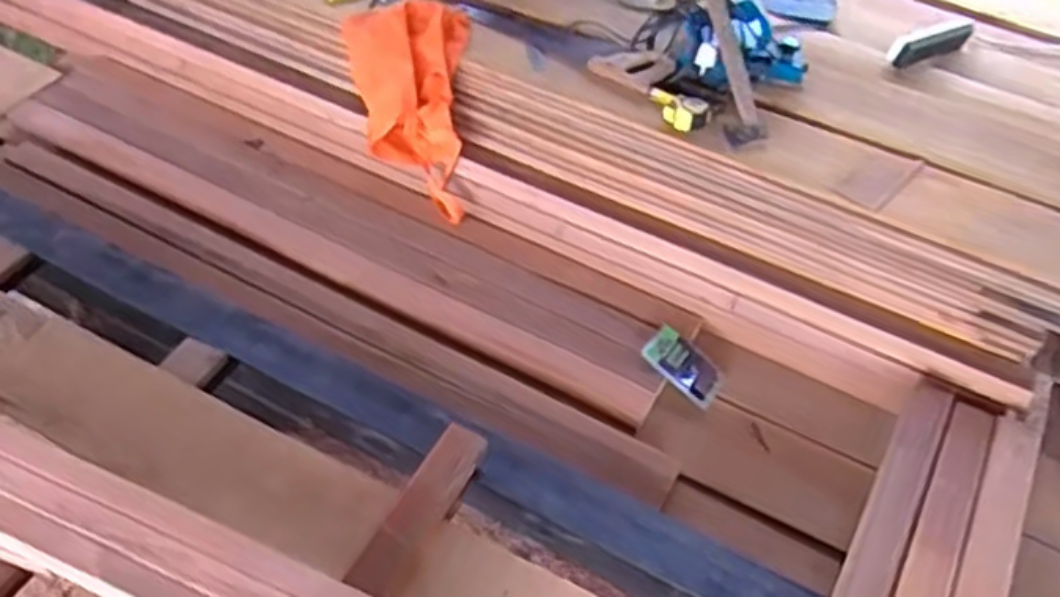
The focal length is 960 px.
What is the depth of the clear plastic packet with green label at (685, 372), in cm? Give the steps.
Edge pixels: (650, 338), (716, 395)
Physical size ≈ 16.4 cm
Apparent size = √((716 − 650)² + (395 − 338)²) = 87 px
Distance from the camera = focal length × physical size / apparent size = 960 × 16.4 / 87 = 181.0 cm
